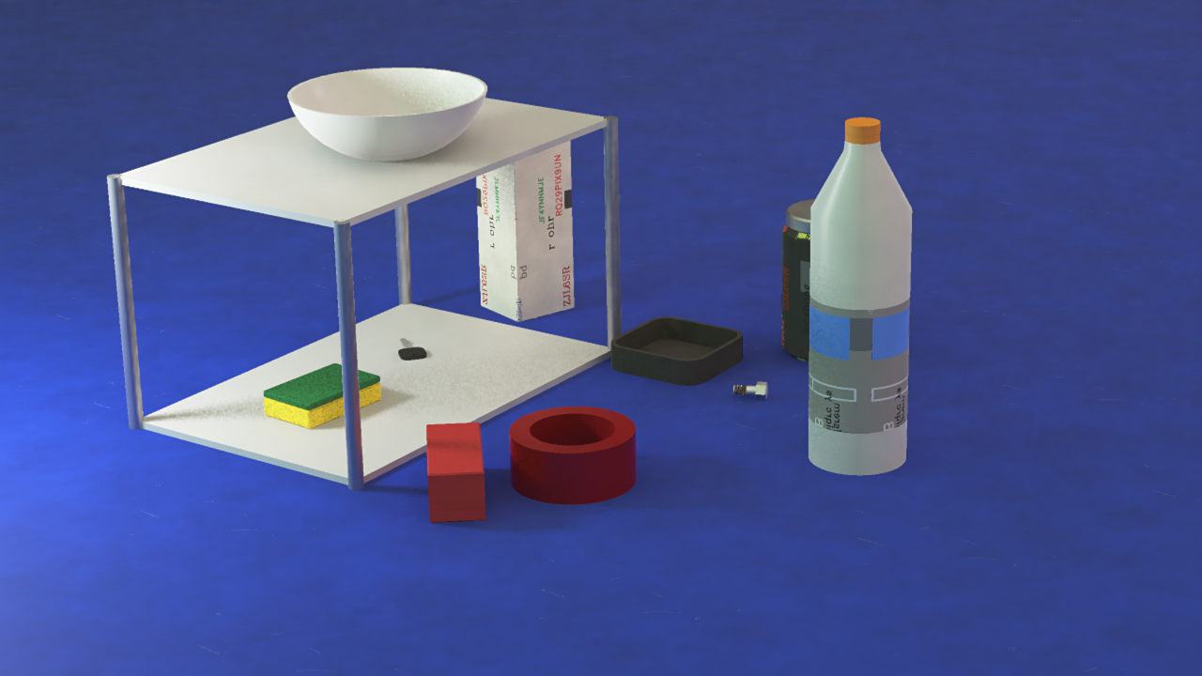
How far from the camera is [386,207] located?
86.57 inches

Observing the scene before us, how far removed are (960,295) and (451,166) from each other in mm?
659

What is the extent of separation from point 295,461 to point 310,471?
0.022 metres

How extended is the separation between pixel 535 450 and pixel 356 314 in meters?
0.547

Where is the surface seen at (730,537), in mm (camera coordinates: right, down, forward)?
(108, 167, 2119)

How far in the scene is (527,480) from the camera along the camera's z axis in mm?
2200

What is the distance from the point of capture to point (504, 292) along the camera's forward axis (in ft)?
8.691

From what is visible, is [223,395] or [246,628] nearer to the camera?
[246,628]

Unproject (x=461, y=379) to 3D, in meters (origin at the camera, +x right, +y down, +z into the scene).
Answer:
(-0.136, 0.041, 2.465)

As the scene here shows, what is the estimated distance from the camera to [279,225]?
298.1cm

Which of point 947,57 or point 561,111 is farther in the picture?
point 947,57

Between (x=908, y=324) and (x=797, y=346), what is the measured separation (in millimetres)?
295

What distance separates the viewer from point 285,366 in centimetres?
250.9

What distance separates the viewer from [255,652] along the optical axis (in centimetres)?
193.4

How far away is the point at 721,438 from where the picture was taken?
7.632ft

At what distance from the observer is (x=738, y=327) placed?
261.5 centimetres

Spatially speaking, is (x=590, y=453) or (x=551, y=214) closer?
(x=590, y=453)
